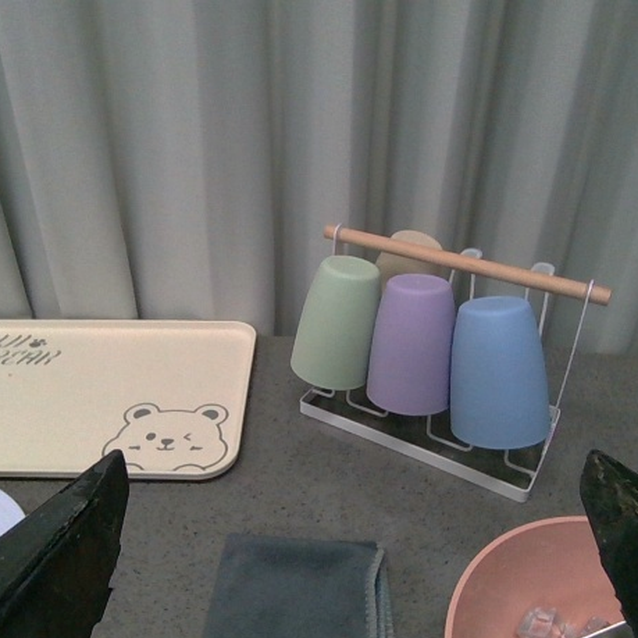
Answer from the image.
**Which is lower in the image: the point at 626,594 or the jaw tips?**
The point at 626,594.

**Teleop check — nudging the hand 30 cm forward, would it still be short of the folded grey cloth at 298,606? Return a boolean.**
False

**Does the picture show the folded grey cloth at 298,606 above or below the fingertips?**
Below.

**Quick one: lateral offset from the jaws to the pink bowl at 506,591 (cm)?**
Right 11.1 cm.

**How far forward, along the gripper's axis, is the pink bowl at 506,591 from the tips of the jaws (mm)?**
125 mm.

